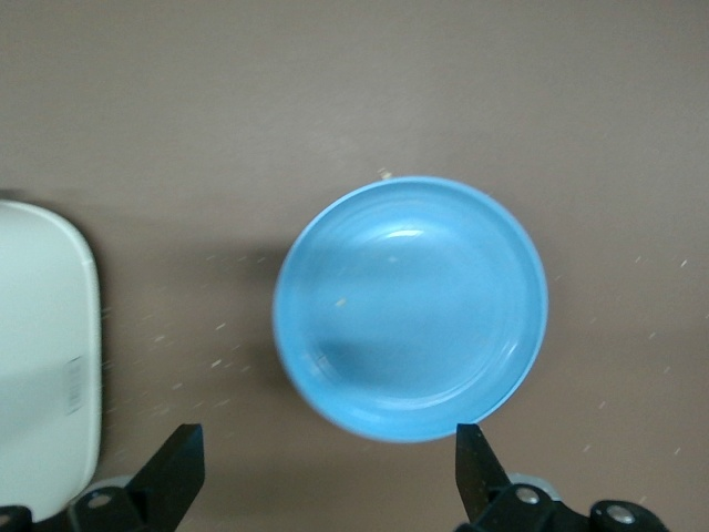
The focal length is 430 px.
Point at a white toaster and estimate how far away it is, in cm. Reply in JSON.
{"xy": [43, 355], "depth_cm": 25.3}
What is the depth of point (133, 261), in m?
0.321
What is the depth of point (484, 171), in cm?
32.6
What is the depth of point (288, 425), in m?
0.352
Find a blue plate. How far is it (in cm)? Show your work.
Pixel: (409, 306)
Edge pixels: (286, 371), (534, 247)
Apparent size = sqrt((534 - 286)^2 + (371 - 247)^2) = 277 px
Physical size ≈ 20.2 cm
Depth = focal length * physical size / apparent size = 430 * 20.2 / 277 = 31.4 cm
